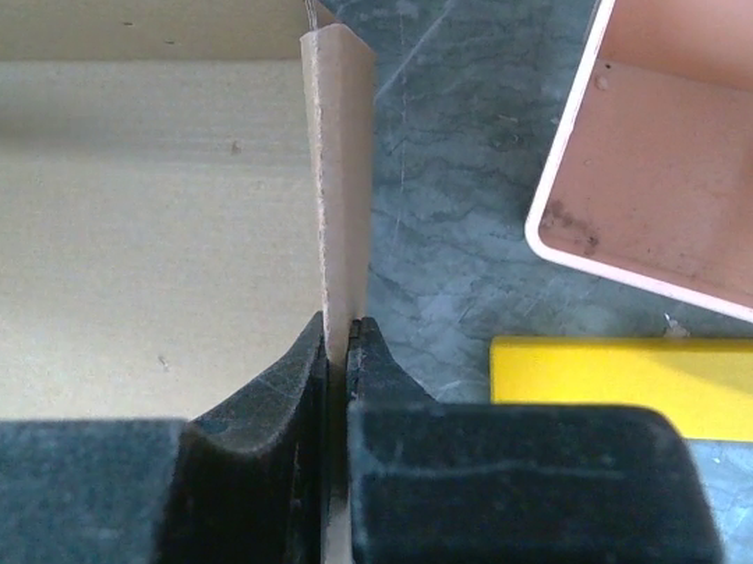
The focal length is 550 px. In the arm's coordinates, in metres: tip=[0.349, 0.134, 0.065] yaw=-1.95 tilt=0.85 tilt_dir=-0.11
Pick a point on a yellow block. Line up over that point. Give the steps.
Yellow block: pixel (721, 389)
Spot straight below the gripper: (402, 296)
Gap right in the picture ≈ 0.101 m
Gap up in the picture ≈ -0.022 m
Picture right, in the arm's axes = (cos(yaw), sin(yaw)) = (cos(-1.95), sin(-1.95)) = (-0.370, -0.929)
Picture up, in the arm's axes = (-sin(yaw), cos(yaw)) = (0.929, -0.370)
Move = gap right × picture right + gap up × picture up = 0.101 × (-0.370, -0.929) + (-0.022) × (0.929, -0.370) = (-0.058, -0.086) m
New position = tip + move = (0.349, 0.134) + (-0.058, -0.086) = (0.291, 0.048) m
Distance to move = √((-0.058)² + (-0.086)²) = 0.104 m
Already lined up (within 0.02 m)? 0.104 ≥ 0.02, so no
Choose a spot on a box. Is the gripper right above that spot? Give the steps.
Box: pixel (671, 191)
Spot straight below the gripper: (402, 296)
Gap right in the picture ≈ 0.088 m
Gap up in the picture ≈ 0.037 m
Picture right, in the arm's axes = (cos(yaw), sin(yaw)) = (cos(-1.95), sin(-1.95)) = (-0.370, -0.929)
Picture up, in the arm's axes = (-sin(yaw), cos(yaw)) = (0.929, -0.370)
Move = gap right × picture right + gap up × picture up = 0.088 × (-0.370, -0.929) + 0.037 × (0.929, -0.370) = (0.002, -0.095) m
New position = tip + move = (0.349, 0.134) + (0.002, -0.095) = (0.351, 0.039) m
Distance to move = √(0.002² + (-0.095)²) = 0.095 m
Lined up (within 0.02 m)? 0.095 ≥ 0.02, so no
